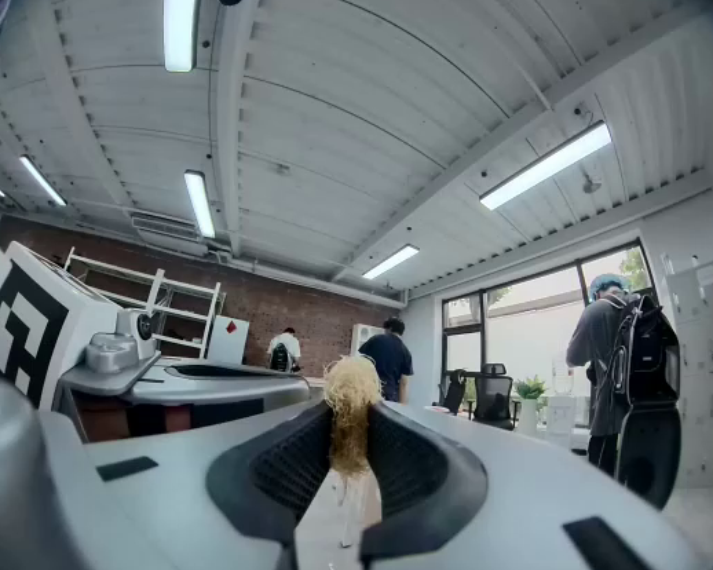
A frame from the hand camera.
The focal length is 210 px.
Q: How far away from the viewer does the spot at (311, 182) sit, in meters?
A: 2.127 m.
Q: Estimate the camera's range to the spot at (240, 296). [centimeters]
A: 354.3 cm.
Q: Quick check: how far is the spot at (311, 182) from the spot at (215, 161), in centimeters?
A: 108.8 cm.
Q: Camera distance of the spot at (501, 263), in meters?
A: 2.900 m.
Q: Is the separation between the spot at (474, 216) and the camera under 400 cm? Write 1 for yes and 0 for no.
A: 1
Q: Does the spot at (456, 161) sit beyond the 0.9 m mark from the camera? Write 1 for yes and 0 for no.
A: 1
